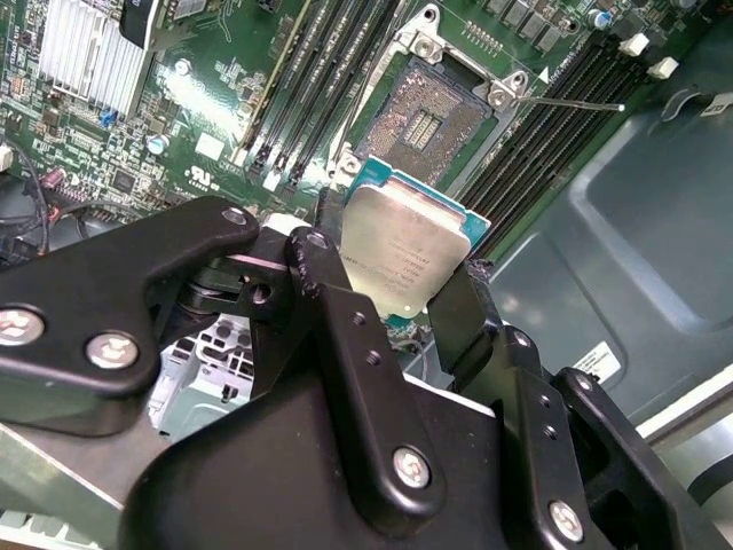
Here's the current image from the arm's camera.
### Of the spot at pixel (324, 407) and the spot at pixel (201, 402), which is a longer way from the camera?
the spot at pixel (201, 402)

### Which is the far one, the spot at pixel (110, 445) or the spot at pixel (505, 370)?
the spot at pixel (505, 370)

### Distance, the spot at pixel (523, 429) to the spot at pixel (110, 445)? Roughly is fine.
68 mm

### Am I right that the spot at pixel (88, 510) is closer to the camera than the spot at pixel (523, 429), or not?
yep

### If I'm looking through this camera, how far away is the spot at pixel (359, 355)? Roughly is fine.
76 mm

